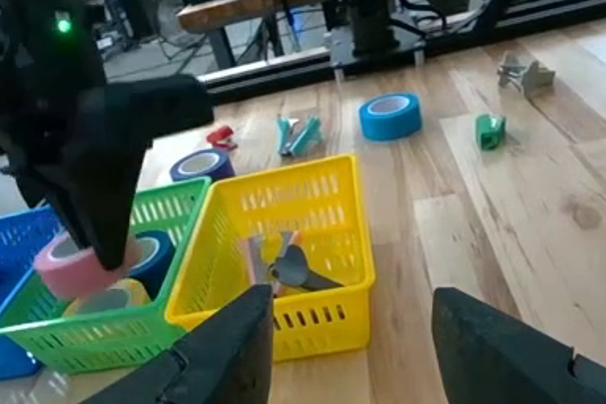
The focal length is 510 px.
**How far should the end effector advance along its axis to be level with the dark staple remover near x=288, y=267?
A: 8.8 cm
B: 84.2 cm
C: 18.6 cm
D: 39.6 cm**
C

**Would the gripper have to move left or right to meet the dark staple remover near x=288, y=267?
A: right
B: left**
B

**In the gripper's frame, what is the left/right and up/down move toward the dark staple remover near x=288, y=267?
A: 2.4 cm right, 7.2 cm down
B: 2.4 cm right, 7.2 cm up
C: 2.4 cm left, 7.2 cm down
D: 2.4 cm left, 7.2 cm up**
C

